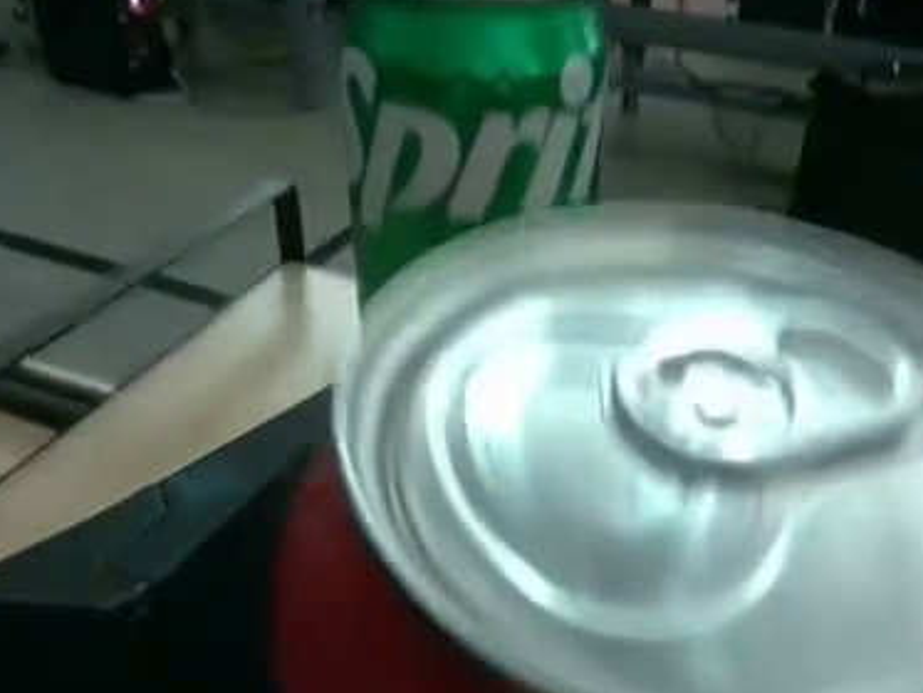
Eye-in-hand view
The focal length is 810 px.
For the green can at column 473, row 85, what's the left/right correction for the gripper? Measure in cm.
About 2.9 cm left.
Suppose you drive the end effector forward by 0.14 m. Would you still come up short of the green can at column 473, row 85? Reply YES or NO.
NO
